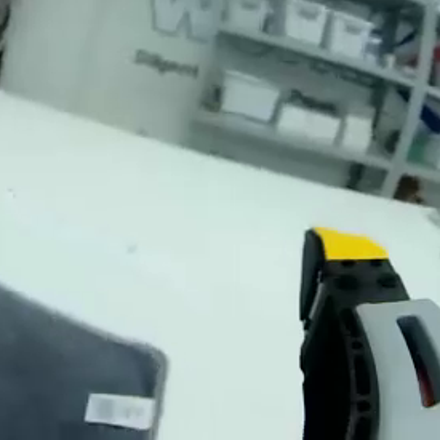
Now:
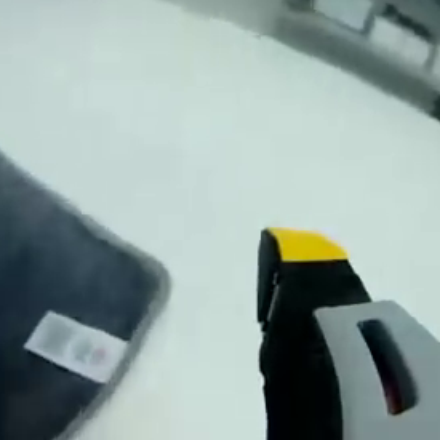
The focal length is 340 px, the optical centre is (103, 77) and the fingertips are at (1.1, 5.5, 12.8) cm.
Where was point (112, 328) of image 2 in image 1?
[139, 394]
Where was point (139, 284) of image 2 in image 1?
[146, 363]
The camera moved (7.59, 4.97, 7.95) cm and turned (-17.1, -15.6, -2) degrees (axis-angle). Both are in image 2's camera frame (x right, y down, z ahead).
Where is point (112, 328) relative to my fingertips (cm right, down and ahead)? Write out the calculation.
Match in image 1: (139, 394)
Lens distortion: large, but it has little effect on this depth
Without the rotation = (139, 394) rotated by (17.1, 15.6, 2) degrees = (213, 256)
Disparity in x = 213 − 112 = 101 px
Pixels from centre = 213 − 103 = 110 px
Depth = (focal length × move right − pixels from centre × move ahead) ÷ disparity = (340 × 7.59 − 110 × 7.95) ÷ 101 = (2580.6 − 874.5) ÷ 101 = 1706.1 ÷ 101 = 16.9 cm
Right of the camera ≈ 0.6 cm
Down from the camera ≈ 15.7 cm
Offset = (right, down, depth) − fingertips = (0.6, 15.7, 16.9) − (1.1, 5.5, 12.8) = (-0.5, 10.2, 4.1) cm
Between the fingers? no
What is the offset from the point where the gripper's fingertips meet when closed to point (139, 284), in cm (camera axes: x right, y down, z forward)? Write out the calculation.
Match in image 1: (146, 363)
Lens distortion: large, but it has little effect on this depth
Without the rotation = (146, 363) rotated by (17.1, 15.6, 2) degrees = (222, 235)
Disparity in x = 222 − 139 = 83 px
Pixels from centre = 222 − 103 = 119 px
Depth = (focal length × move right − pixels from centre × move ahead) ÷ disparity = (340 × 7.59 − 119 × 7.95) ÷ 83 = (2580.6 − 946.05) ÷ 83 = 1634.55 ÷ 83 = 19.7 cm
Right of the camera ≈ 2.4 cm
Down from the camera ≈ 13.9 cm
Offset = (right, down, depth) − fingertips = (2.4, 13.9, 19.7) − (1.1, 5.5, 12.8) = (1.3, 8.4, 6.9) cm
Between the fingers? no
